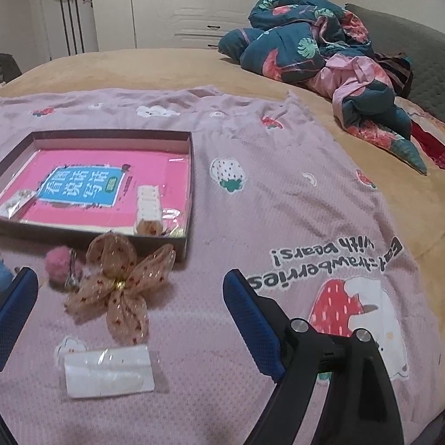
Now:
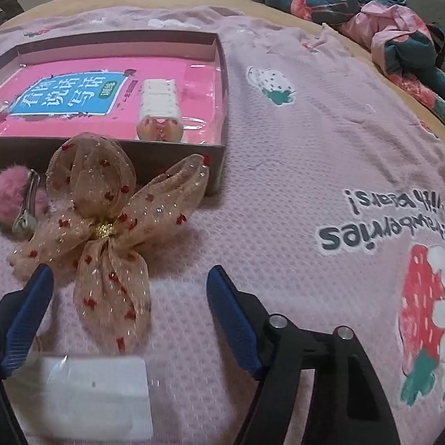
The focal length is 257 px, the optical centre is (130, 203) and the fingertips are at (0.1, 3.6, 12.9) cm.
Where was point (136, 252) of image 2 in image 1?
[139, 296]
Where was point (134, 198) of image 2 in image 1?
[136, 268]
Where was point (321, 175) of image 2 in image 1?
[255, 242]
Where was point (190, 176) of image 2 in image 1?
[166, 256]
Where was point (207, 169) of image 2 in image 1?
[174, 252]
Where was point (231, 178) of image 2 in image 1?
[193, 251]
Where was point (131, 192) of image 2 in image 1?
[135, 264]
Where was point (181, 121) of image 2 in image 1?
[162, 217]
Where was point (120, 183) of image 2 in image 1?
[129, 260]
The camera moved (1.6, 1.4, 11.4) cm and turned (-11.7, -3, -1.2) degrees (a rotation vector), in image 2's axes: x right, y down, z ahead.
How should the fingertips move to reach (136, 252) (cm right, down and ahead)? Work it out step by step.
Same point in image 1: (139, 296)
Lens distortion: too large to triangulate
Depth by eye ~ 11.8 cm
Right of the camera = (x - centre x) * depth / focal length = (136 - 130) * 11.8 / 257 = 0.3 cm
Down from the camera = (y - centre y) * depth / focal length = (252 - 203) * 11.8 / 257 = 2.2 cm
Offset = (right, down, depth) - fingertips = (0.3, 2.2, 11.8) - (0.1, 3.6, 12.9) = (0.2, -1.4, -1.1) cm
If I closed now, would that point be between the fingertips? maybe
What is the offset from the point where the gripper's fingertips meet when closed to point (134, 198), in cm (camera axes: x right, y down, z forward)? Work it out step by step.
Same point in image 1: (136, 268)
Lens distortion: small
With the camera's turn undone = (136, 268) rotated by (11.7, 3, 1.2) degrees = (148, 215)
Shift in y = 215 - 198 = 17 px
Pixels from centre = 215 - 203 = 12 px
Depth = (focal length * move down - pixels from centre * move ahead) / shift = (257 * 1.4 - 12 * 11.4) / 17 = (359.8 - 136.8) / 17 = 223 / 17 = 13.1 cm
Right of the camera = (x - centre x) * depth / focal length = (134 - 130) * 13.1 / 257 = 0.2 cm
Down from the camera = (y - centre y) * depth / focal length = (198 - 203) * 13.1 / 257 = -0.3 cm
Offset = (right, down, depth) - fingertips = (0.2, -0.3, 13.1) - (0.1, 3.6, 12.9) = (0.1, -3.9, 0.2) cm
If I closed now, would that point be between the fingertips? no
